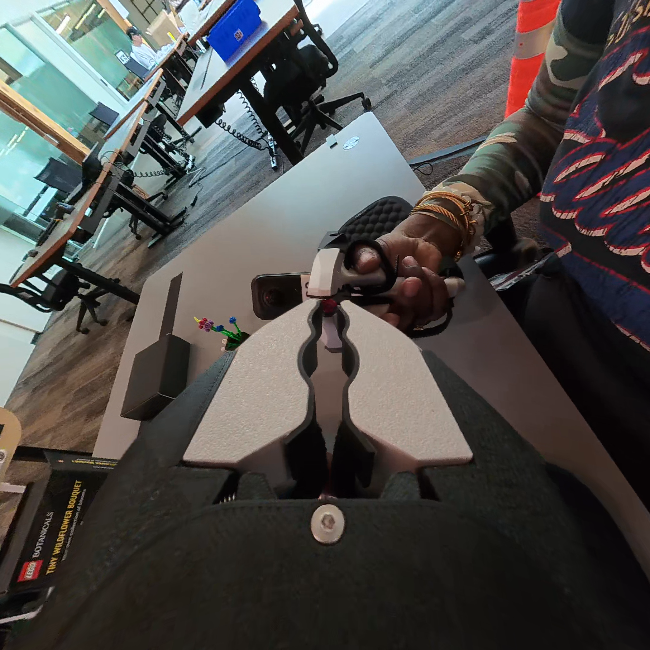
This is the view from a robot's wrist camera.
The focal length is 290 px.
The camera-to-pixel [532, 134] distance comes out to 0.28m.
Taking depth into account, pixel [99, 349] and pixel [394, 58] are 3.46m apart.
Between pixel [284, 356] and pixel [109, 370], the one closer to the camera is pixel [284, 356].
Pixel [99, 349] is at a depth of 2.71m.
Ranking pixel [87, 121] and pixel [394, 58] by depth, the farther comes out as pixel [87, 121].
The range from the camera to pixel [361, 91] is 2.19m.
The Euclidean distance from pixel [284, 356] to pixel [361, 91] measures 2.77m.
